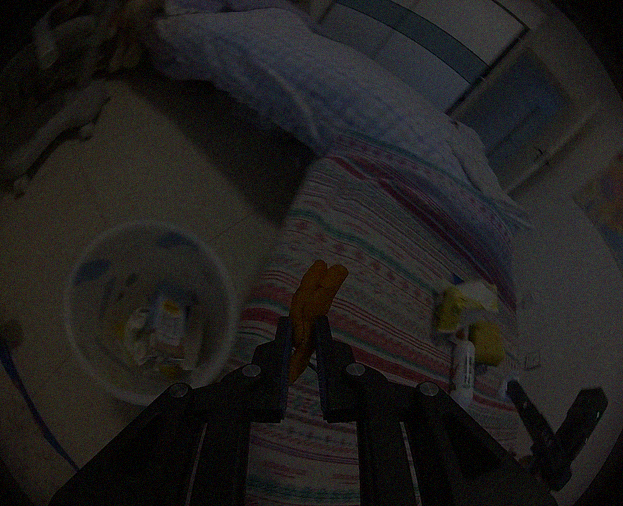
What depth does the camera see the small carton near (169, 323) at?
approx. 26.9 centimetres
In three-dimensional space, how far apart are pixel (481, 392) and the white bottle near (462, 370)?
approx. 13.2 centimetres
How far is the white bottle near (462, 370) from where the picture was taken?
approx. 26.6 centimetres
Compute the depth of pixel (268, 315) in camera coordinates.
approx. 22.6 centimetres
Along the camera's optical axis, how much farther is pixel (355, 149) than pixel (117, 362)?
approx. 24.6 centimetres
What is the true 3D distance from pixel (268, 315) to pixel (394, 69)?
approx. 244.2 centimetres
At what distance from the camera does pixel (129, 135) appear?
approx. 57.8 centimetres
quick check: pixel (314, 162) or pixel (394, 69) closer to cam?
pixel (314, 162)
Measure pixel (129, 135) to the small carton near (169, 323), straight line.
approx. 75.0 centimetres
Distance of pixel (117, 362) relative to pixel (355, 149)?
approx. 55.5 centimetres
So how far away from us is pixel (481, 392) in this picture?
approx. 30.3 centimetres
